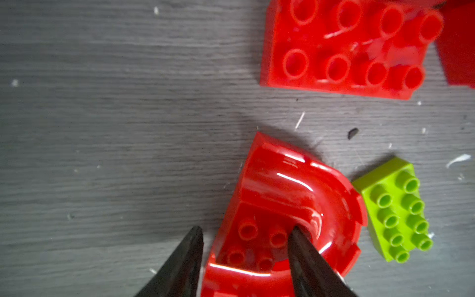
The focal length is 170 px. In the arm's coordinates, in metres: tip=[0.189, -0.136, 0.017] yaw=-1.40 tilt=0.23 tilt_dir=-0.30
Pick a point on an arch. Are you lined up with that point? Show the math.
Arch: at (287, 185)
Spot straight below the gripper: (242, 237)
Offset right in the image ≈ 0.024 m
Offset up in the image ≈ 0.031 m
Image right, in the arm's axes = (cos(yaw), sin(yaw)) = (cos(-1.40), sin(-1.40)) = (0.170, -0.985)
Image up, in the arm's axes = (-sin(yaw), cos(yaw)) = (0.985, 0.170)
Move = offset right × image right + offset up × image up = 0.024 × (0.170, -0.985) + 0.031 × (0.985, 0.170) = (0.035, -0.018) m
Target = tip + move = (0.189, -0.136) + (0.035, -0.018) = (0.224, -0.154) m
Distance to move = √(0.035² + (-0.018)²) = 0.039 m
Lined up (within 0.02 m)? 0.039 ≥ 0.02, so no
